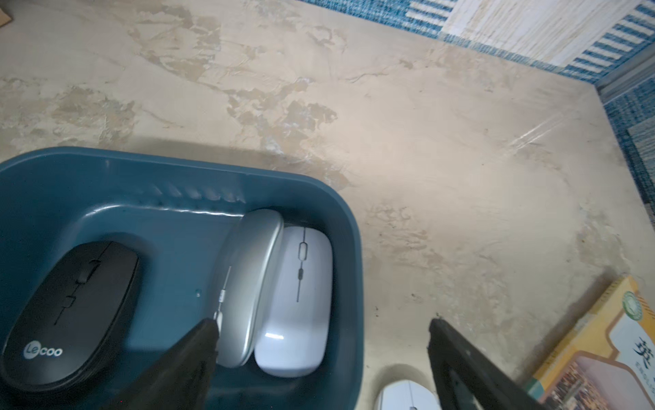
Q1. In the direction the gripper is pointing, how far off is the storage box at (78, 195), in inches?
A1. Roughly 4.0 in.

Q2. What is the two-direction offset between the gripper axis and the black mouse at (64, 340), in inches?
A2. Left by 6.6 in; down by 2.1 in.

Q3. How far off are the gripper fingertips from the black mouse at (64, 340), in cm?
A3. Roughly 17.8 cm.

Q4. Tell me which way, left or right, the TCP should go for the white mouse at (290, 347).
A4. Left.

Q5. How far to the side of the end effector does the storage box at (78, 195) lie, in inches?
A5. Left by 7.8 in.

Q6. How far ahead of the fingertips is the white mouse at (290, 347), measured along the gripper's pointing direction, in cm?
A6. Roughly 4.8 cm.

